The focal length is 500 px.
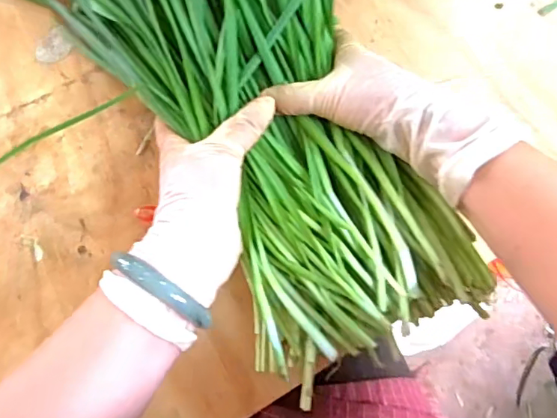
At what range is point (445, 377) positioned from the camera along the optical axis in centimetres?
88.6

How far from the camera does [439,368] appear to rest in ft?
2.930

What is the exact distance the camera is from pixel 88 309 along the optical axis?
10.36 inches

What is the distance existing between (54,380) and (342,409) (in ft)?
0.736

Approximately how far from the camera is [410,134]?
11.41 inches

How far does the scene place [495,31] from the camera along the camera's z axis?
444mm

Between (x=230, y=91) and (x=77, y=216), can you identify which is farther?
(x=77, y=216)

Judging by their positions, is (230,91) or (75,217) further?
(75,217)

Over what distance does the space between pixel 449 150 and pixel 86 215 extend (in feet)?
0.901

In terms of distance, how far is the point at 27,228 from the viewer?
38.4 centimetres

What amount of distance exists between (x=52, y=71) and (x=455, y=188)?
1.144 ft

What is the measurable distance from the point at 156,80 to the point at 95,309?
171 mm

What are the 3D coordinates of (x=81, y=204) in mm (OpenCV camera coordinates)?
(-161, -4, 392)

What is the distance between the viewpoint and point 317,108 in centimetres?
31.9

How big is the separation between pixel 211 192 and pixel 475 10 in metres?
0.319

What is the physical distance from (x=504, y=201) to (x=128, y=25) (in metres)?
0.286

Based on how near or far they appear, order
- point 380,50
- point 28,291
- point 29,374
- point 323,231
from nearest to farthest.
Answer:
point 29,374, point 323,231, point 28,291, point 380,50

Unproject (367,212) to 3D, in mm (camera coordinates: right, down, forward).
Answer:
(53, 0, 311)

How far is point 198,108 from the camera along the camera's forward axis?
0.331m

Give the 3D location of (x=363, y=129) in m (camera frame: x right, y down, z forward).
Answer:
(0.051, -0.050, 0.309)

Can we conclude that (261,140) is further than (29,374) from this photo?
Yes

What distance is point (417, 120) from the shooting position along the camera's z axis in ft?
0.936

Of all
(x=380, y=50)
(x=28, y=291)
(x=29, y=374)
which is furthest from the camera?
(x=380, y=50)
